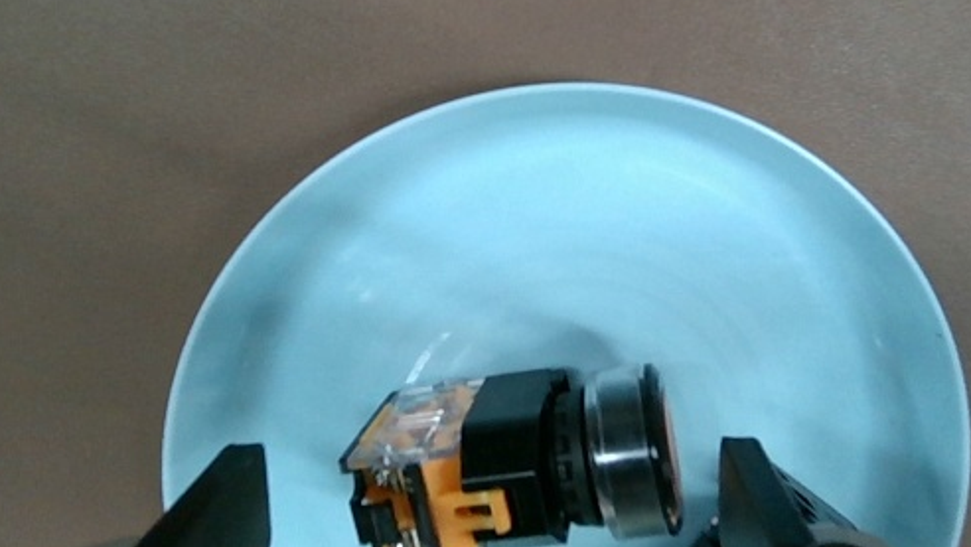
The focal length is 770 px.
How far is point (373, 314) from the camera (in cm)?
18.5
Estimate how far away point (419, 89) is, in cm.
17.9
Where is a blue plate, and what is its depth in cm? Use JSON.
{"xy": [583, 226], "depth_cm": 18.3}
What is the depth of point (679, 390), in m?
0.190
